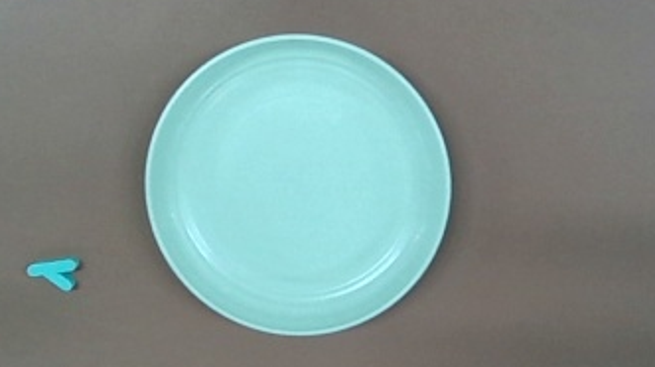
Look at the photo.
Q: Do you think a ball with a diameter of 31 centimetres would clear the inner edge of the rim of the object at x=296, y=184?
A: nope
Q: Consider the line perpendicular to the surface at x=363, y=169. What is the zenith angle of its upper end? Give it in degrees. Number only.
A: 1
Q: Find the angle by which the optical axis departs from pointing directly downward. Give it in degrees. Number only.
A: 10
